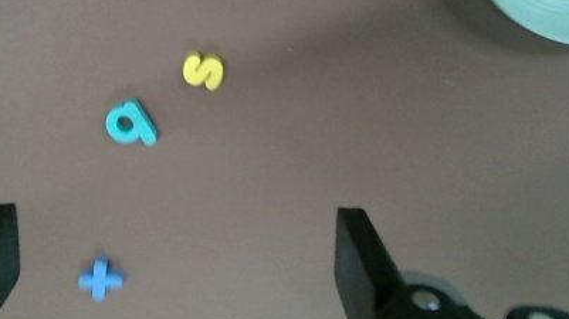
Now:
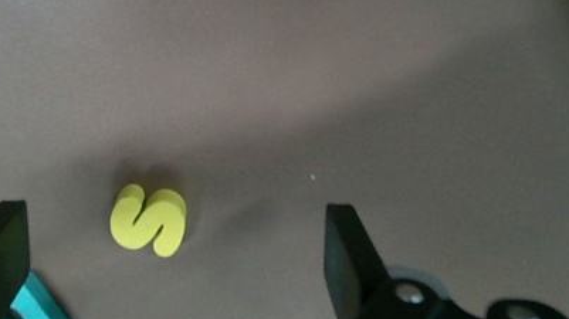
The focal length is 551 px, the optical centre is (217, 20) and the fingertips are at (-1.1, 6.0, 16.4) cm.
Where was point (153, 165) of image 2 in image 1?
[206, 40]
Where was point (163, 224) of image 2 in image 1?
[211, 71]
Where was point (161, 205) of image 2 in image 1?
[210, 61]
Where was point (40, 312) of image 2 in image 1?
[142, 118]
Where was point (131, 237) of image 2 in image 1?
[193, 78]
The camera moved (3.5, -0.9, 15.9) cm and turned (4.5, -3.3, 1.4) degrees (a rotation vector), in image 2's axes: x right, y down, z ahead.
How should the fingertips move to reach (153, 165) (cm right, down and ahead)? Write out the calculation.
In image 1: (206, 40)
Lens distortion: small
Without the rotation = (206, 40) rotated by (-4.5, 3.3, -1.4) degrees = (239, 83)
Parallax in x = 239 - 153 = 86 px
Pixels from centre = 239 - 217 = 22 px
Depth = (focal length · move right - pixels from centre · move ahead) / parallax = (551 · 3.5 - 22 · 15.9) / 86 = (1928.5 - 349.8) / 86 = 1578.7 / 86 = 18.4 cm
Right of the camera = (x - centre x) · depth / focal length = (153 - 217) · 18.4 / 551 = -2.1 cm
Down from the camera = (y - centre y) · depth / focal length = (165 - 20) · 18.4 / 551 = 4.8 cm
Offset = (right, down, depth) - fingertips = (-2.1, 4.8, 18.4) - (-1.1, 6.0, 16.4) = (-1.0, -1.2, 2.0) cm
Between the fingers? no
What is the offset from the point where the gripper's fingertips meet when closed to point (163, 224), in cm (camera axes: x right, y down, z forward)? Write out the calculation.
In image 1: (211, 71)
Lens distortion: small
Without the rotation = (211, 71) rotated by (-4.5, 3.3, -1.4) degrees = (245, 115)
Parallax in y = 115 - 224 = -109 px
Pixels from centre = 115 - 20 = 95 px
Depth = (focal length · move down - pixels from centre · move ahead) / parallax = (551 · (-0.9) - 95 · 15.9) / (-109) = (-495.9 - 1510.5) / (-109) = -2006.4 / (-109) = 18.4 cm
Right of the camera = (x - centre x) · depth / focal length = (163 - 217) · 18.4 / 551 = -1.8 cm
Down from the camera = (y - centre y) · depth / focal length = (224 - 20) · 18.4 / 551 = 6.8 cm
Offset = (right, down, depth) - fingertips = (-1.8, 6.8, 18.4) - (-1.1, 6.0, 16.4) = (-0.7, 0.8, 2.0) cm
Between the fingers? no
